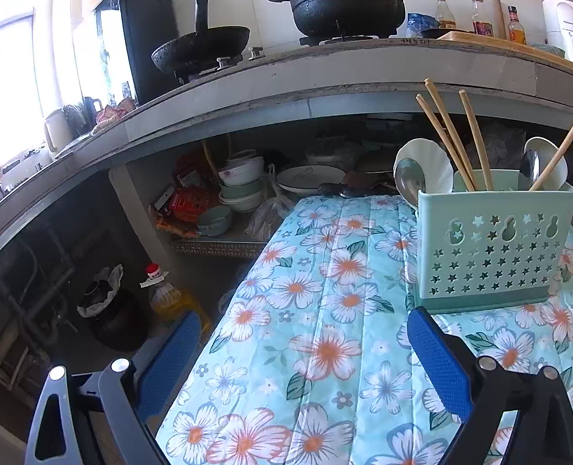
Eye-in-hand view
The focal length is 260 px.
### Could you check which is nearer to the camera, point column 510, row 282 or point column 389, row 433?
point column 389, row 433

### Is point column 118, row 184 more remote from the camera than point column 317, row 278? True or false?
true

### What is the true 3D distance from point column 317, row 278 to point column 118, row 184?
about 722 mm

### Work out how far point column 159, row 213 is from the camera's viewpoint.
about 753 mm

### How far into the scene is point column 291, row 77, counting from the camera?
about 338 mm

### Is point column 473, row 91 less than 100 mm away from where the picture was taken? True or false?
false

